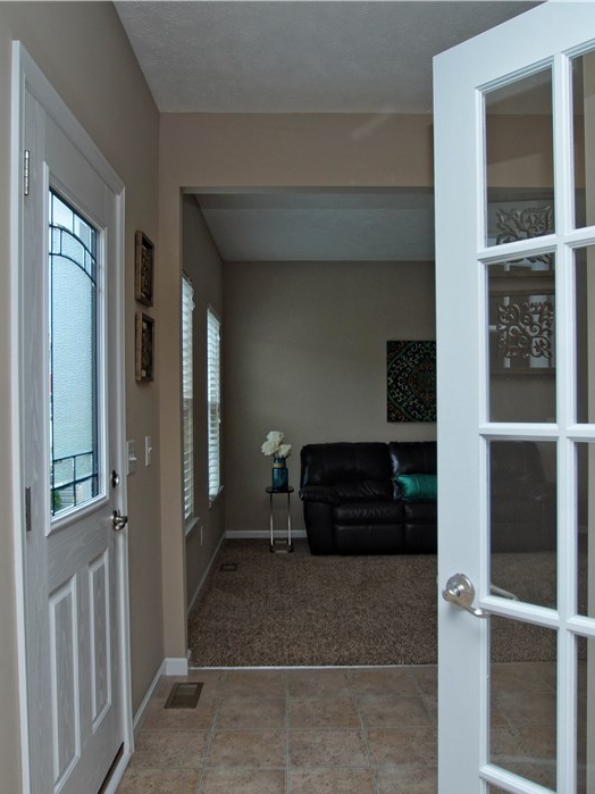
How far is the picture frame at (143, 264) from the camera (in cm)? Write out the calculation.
Edge pixels: (143, 232), (143, 306)
Real span ≈ 31.6 cm
Span in pixels = 306 - 232 = 74 px
Focal length ≈ 650 px
Depth = focal length * real span / span in pixels = 650 * 31.6 / 74 = 277.6 cm
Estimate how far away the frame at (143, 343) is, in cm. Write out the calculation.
Edge pixels: (145, 313), (145, 383)
Real span ≈ 30.0 cm
Span in pixels = 383 - 313 = 70 px
Depth = focal length * real span / span in pixels = 650 * 30.0 / 70 = 278.6 cm
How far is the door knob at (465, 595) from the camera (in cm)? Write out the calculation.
Edge pixels: (441, 590), (489, 614)
Real span ≈ 10.8 cm
Span in pixels = sqrt((489 - 441)^2 + (614 - 590)^2) = 54 px
Depth = focal length * real span / span in pixels = 650 * 10.8 / 54 = 130.0 cm
